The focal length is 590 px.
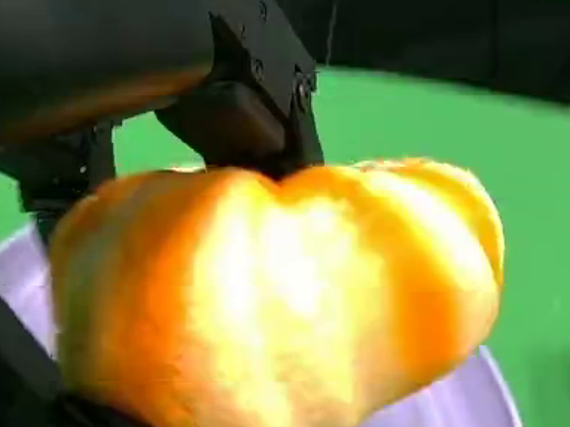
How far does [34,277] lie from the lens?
0.212 metres

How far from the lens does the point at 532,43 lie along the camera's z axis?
2.611 ft

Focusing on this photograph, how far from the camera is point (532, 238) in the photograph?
13.45 inches

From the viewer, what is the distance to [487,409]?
0.214 meters

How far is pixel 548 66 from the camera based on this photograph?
2.663 feet

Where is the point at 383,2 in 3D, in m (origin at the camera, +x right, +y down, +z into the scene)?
(0.123, -0.269, 0.771)

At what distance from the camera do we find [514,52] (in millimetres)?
803

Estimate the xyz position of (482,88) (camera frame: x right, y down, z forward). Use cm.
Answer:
(26.6, -16.9, 83.2)

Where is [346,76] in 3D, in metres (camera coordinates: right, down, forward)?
(0.047, -0.109, 0.478)

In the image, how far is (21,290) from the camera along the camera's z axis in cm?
20.5

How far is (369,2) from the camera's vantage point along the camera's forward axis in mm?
771

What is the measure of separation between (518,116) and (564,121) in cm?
4.3

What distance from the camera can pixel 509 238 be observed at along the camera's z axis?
13.26 inches
